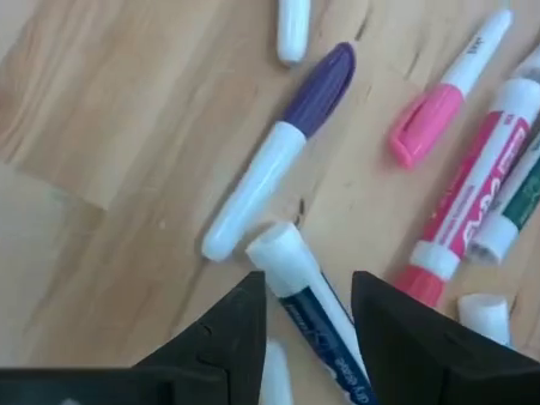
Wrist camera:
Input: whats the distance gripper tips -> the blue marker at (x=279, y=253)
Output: About 1.6 cm.
